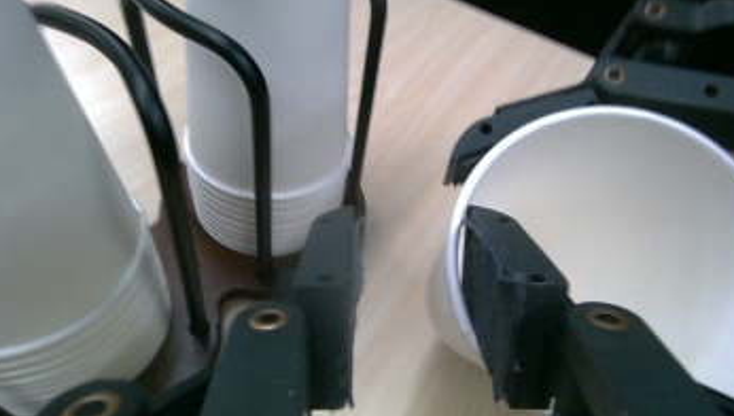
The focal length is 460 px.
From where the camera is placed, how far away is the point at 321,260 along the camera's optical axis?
8.3cm

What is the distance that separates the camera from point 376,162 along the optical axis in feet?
0.96

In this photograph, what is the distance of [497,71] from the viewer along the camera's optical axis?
384 millimetres

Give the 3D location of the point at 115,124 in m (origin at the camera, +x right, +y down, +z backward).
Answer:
(-0.157, -0.052, -0.285)

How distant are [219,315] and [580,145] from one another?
162 mm

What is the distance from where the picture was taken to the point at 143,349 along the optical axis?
0.17 metres

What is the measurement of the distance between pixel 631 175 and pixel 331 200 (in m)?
0.14

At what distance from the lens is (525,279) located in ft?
0.23

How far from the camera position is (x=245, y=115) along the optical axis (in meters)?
0.16

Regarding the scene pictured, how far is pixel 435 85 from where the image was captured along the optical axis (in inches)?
14.05

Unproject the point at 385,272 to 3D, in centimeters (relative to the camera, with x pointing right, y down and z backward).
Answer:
(0.9, 3.4, -24.1)

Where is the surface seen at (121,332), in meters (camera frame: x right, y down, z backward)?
(-0.084, 0.042, -0.155)

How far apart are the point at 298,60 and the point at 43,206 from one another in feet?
0.28

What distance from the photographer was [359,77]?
0.36m

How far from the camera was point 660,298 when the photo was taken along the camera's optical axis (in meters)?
0.11

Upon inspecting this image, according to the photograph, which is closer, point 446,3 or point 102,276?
point 102,276

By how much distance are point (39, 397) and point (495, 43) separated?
1.329ft

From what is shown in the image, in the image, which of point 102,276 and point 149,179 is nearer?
point 102,276

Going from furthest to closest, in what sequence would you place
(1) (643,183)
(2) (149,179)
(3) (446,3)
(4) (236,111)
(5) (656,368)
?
1. (3) (446,3)
2. (2) (149,179)
3. (4) (236,111)
4. (1) (643,183)
5. (5) (656,368)

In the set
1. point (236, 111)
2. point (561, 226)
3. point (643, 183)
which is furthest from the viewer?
point (236, 111)

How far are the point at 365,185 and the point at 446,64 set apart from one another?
0.523 ft

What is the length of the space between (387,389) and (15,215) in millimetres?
153

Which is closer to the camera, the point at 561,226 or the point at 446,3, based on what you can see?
the point at 561,226
